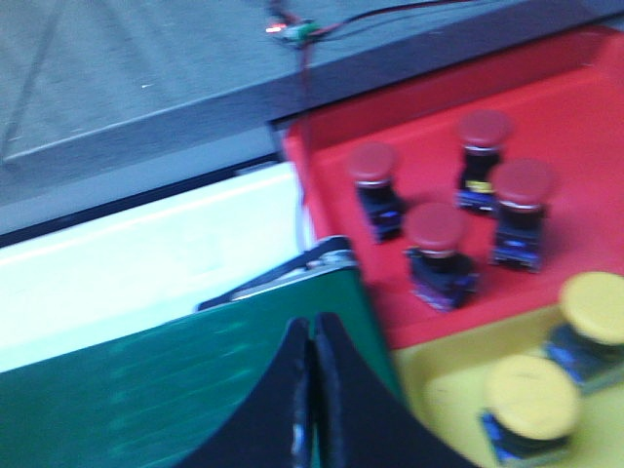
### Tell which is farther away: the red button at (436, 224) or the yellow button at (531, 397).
The red button.

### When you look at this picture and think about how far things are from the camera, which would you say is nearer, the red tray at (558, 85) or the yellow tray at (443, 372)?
The yellow tray.

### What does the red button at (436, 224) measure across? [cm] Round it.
Around 3cm.

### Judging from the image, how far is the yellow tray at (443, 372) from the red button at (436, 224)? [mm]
Around 94mm.

